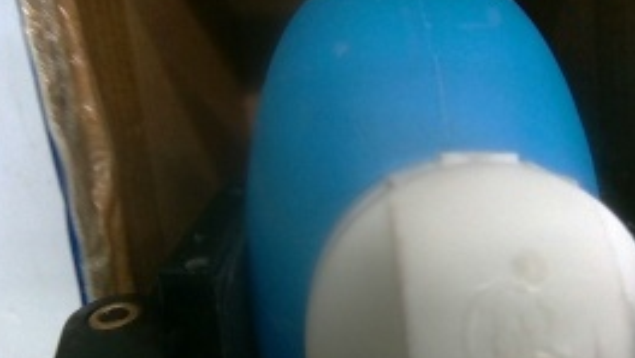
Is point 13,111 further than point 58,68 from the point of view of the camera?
Yes

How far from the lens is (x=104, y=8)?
88 millimetres

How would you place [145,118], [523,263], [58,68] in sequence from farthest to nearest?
1. [145,118]
2. [58,68]
3. [523,263]

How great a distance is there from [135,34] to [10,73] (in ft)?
0.582

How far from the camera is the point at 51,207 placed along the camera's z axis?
251 mm

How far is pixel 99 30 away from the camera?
0.085 meters

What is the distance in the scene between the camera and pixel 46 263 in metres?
0.254

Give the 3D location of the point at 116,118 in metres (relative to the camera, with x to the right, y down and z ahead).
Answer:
(-0.032, -0.010, 0.086)

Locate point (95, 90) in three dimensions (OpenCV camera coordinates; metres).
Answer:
(-0.032, -0.013, 0.079)

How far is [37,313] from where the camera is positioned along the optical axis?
25.8 cm

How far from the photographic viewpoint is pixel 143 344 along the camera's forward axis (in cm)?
6.5

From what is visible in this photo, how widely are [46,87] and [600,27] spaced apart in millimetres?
90

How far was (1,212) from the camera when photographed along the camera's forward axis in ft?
0.829

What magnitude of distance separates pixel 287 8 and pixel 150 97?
14.3 cm

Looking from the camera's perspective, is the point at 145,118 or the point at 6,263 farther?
the point at 6,263

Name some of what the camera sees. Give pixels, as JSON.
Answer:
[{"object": "blue bottle", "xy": [417, 121]}]

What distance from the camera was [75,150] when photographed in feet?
0.249

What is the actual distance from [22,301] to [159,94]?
209 mm
